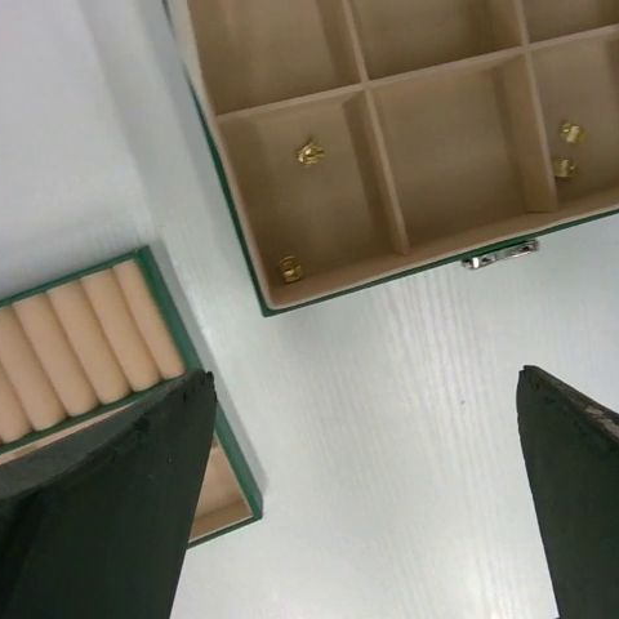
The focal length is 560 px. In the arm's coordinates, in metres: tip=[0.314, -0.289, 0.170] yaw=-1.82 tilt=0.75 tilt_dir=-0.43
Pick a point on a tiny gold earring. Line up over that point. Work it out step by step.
Tiny gold earring: pixel (311, 154)
Spot straight below the gripper: (318, 303)
Error right in the image ≈ -0.003 m
Error up in the image ≈ 0.078 m
Image right, in the arm's axes = (cos(yaw), sin(yaw)) = (cos(-1.82), sin(-1.82)) = (-0.247, -0.969)
Image up, in the arm's axes = (-sin(yaw), cos(yaw)) = (0.969, -0.247)
Move = error right * image right + error up * image up = -0.003 * (-0.247, -0.969) + 0.078 * (0.969, -0.247) = (0.076, -0.016) m
Goal = tip + move = (0.314, -0.289) + (0.076, -0.016) = (0.390, -0.305) m
Length of the move = sqrt(0.076^2 + (-0.016)^2) = 0.078 m
Lined up before moving (within 0.02 m)? 0.078 >= 0.02, so no
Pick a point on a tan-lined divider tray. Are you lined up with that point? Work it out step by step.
Tan-lined divider tray: pixel (432, 89)
Spot straight below the gripper: (318, 303)
Error right in the image ≈ 0.061 m
Error up in the image ≈ 0.113 m
Image right, in the arm's axes = (cos(yaw), sin(yaw)) = (cos(-1.82), sin(-1.82)) = (-0.247, -0.969)
Image up, in the arm's axes = (-sin(yaw), cos(yaw)) = (0.969, -0.247)
Move = error right * image right + error up * image up = 0.061 * (-0.247, -0.969) + 0.113 * (0.969, -0.247) = (0.094, -0.087) m
Goal = tip + move = (0.314, -0.289) + (0.094, -0.087) = (0.408, -0.376) m
Length of the move = sqrt(0.094^2 + (-0.087)^2) = 0.128 m
Lined up (within 0.02 m)? 0.128 >= 0.02, so no
